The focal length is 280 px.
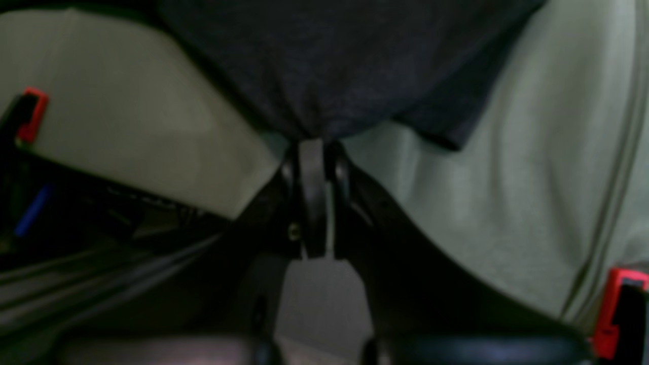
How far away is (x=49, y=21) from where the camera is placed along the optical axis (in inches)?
7.10

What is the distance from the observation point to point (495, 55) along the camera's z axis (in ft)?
0.555

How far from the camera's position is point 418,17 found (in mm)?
163

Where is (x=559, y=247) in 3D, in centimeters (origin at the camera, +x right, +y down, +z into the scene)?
(14.3, 3.9, 16.8)

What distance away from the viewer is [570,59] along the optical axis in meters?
0.168

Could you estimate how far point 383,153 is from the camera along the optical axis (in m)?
0.173

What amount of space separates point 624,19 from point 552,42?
0.048 metres

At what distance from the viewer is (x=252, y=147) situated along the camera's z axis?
6.96 inches

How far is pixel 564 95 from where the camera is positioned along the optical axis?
168 millimetres

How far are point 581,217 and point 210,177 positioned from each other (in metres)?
0.230

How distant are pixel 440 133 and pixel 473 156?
0.026m

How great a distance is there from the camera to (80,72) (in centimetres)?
17.9

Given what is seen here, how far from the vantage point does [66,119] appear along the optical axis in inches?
7.06

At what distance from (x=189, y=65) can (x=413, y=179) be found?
16.0 centimetres

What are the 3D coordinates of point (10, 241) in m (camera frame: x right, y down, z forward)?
(-0.223, 0.041, 0.192)

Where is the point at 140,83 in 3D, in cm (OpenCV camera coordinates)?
(-11.9, -6.4, 17.8)

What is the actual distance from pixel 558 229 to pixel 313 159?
16.5 centimetres

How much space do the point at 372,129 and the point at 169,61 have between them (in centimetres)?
13.7
